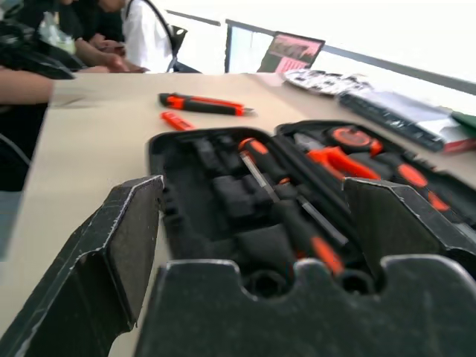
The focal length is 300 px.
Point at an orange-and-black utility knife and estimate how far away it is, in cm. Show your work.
Location: (174, 100)
Opposite edges: (158, 98), (251, 111)
Size in pixels = sqrt((251 - 158)^2 + (111 - 98)^2) = 94 px
True size ≈ 15.2 cm
Depth = focal length * true size / size in pixels = 300 * 15.2 / 94 = 48.5 cm
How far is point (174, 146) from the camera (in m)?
0.320
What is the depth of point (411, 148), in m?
0.437
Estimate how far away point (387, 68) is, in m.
0.860
